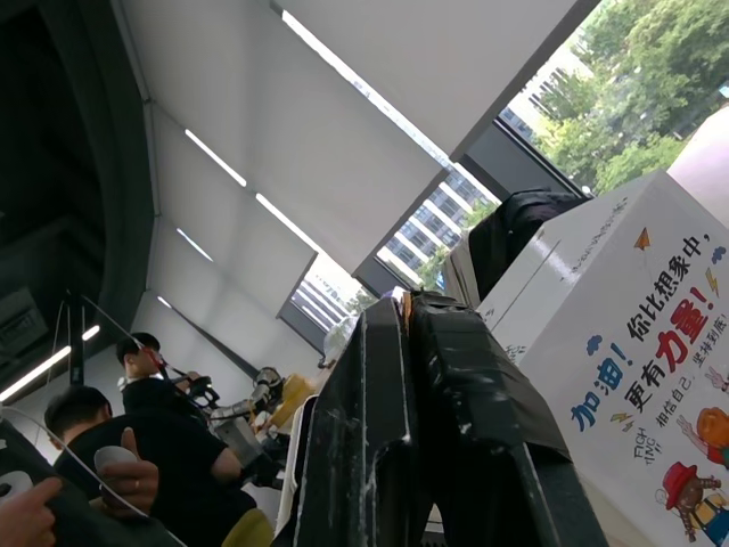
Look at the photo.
From the look of it, the gold glint at (407,299) is 4 in from the camera.
Measured from the camera, the point at (697,378) is 7 in away.
Measured in 3D, the distance from the point at (466,267) to the point at (391,303) is 40 in.
The estimated depth of the point at (391,303) from the camera is 4 in.
The point at (672,194) appears at a camera distance of 8 in.
From the look of it, the point at (641,283) is 8 in from the camera.
The distance of the gold glint at (407,299) from the point at (392,362) is about 1 in.
Checking the point at (466,267) against the point at (648,274), the one with less depth is the point at (648,274).
